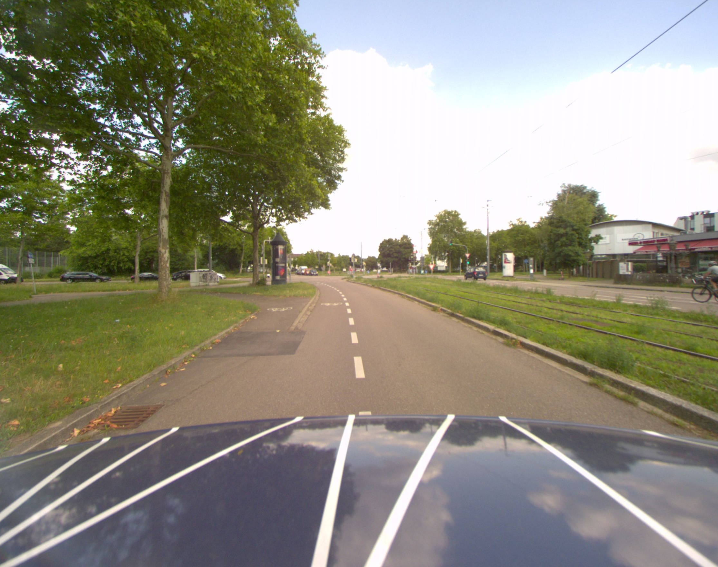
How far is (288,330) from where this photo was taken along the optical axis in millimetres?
7930

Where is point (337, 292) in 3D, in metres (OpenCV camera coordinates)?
(-1.48, 0.58, 19.65)

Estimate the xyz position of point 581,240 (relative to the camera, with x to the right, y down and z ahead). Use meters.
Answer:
(26.41, -5.21, 35.54)

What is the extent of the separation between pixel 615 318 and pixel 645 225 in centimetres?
5708

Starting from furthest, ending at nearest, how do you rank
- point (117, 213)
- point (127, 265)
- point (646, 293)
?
point (127, 265) > point (646, 293) > point (117, 213)

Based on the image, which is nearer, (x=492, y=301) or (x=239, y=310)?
(x=239, y=310)

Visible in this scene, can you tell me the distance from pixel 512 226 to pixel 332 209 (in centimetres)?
5765

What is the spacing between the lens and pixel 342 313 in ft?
35.0

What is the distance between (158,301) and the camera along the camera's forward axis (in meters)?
10.6

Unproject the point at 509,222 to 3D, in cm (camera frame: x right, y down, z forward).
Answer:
(3325, -1365, 6548)

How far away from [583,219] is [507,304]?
1259 inches

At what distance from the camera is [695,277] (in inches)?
996

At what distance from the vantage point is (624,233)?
51.4m

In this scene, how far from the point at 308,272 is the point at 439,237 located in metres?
36.1

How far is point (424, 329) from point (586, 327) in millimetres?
4110

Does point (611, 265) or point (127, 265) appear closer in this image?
point (611, 265)

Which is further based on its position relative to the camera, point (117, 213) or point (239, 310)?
point (117, 213)

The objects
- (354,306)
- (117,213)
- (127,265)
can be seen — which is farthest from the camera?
(127,265)

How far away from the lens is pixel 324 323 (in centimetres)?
900

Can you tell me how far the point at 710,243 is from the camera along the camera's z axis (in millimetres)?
22901

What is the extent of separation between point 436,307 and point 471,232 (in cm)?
7466

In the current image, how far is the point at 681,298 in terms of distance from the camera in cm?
1588

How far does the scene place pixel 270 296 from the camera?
1550 centimetres
